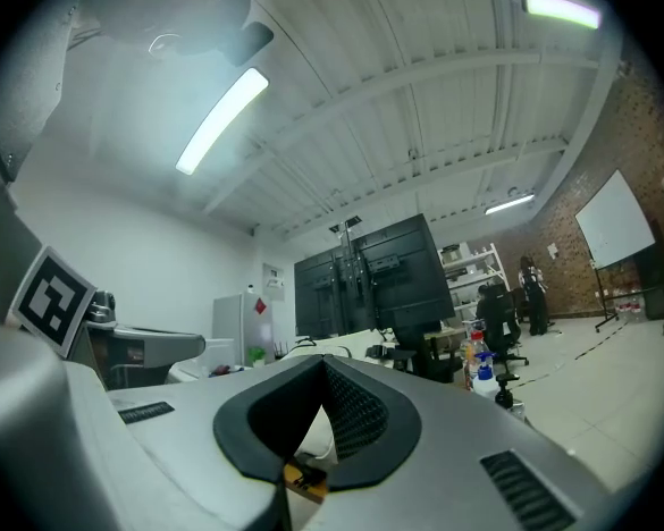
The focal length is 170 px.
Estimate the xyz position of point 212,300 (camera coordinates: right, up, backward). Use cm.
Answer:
(-156.0, -45.3, -193.8)

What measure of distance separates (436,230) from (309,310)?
3872mm

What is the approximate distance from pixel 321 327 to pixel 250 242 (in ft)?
7.185

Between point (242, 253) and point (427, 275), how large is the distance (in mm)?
2591

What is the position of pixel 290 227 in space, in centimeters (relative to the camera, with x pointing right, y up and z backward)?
(-81.8, 74.6, -324.1)

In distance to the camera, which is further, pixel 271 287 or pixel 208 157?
pixel 271 287

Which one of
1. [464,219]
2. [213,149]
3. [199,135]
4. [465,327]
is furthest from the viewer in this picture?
[464,219]

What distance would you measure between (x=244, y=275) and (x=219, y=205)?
3.909ft

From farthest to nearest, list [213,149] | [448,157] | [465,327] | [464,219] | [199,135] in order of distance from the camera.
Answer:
[464,219], [465,327], [448,157], [213,149], [199,135]

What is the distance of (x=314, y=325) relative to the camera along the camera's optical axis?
4.373 feet

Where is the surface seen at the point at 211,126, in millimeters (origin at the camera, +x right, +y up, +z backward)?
(-948, 1121, -964)

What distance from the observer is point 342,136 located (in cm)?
172.7

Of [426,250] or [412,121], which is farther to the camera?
[412,121]

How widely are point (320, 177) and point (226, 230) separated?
1.676 metres

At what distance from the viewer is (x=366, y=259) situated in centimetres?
113.3

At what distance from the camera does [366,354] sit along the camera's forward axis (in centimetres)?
39.7

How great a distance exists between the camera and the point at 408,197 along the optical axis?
2.840 meters

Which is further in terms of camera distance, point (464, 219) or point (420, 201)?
point (464, 219)

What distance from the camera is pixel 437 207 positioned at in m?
3.159

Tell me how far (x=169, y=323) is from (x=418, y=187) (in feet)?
12.261

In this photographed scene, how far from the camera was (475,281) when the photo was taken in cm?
320.0

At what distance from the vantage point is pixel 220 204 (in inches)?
91.61

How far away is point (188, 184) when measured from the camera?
1.796 m
